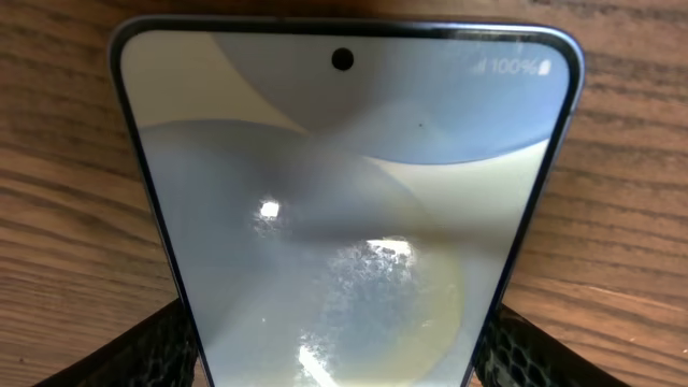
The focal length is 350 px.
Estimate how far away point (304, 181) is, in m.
0.065
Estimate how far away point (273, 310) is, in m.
0.081
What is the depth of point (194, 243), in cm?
7.3
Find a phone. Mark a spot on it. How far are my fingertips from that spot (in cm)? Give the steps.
Where the fingertips would meet: pixel (341, 317), depth ≈ 9.5 cm
Phone: pixel (347, 140), depth ≈ 6.0 cm
Forward = object depth − fingertip depth = 6.0 − 9.5 = -3.5 cm
Right of the fingertips ≈ 0.1 cm
Down from the fingertips ≈ -4.3 cm
Straight-line distance = √(forward² + right² + down²) = √((-3.5)² + 0.1² + (-4.3)²) = 5.5 cm
